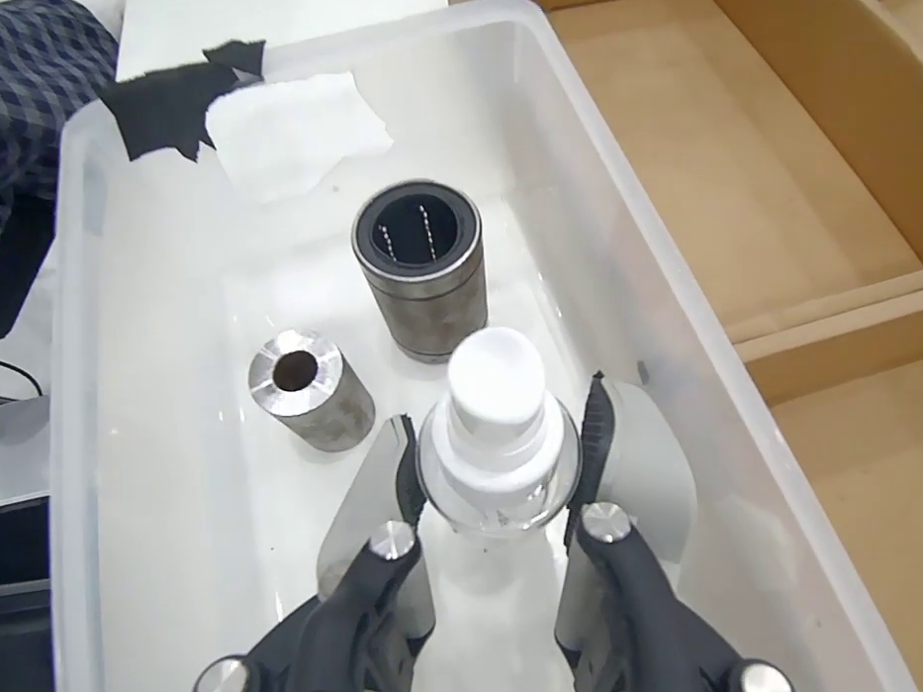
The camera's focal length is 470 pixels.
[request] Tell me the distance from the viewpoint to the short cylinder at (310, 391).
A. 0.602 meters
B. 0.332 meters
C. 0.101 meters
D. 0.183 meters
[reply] D
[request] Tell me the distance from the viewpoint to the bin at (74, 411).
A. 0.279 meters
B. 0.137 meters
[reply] B
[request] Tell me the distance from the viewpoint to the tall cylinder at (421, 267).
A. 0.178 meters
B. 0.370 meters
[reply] A
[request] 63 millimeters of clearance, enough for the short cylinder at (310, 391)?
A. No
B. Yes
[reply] B
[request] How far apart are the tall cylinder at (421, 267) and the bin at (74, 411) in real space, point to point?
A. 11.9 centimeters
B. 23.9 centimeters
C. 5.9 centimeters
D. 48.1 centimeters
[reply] A
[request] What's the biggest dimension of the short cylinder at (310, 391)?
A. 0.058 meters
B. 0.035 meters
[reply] A
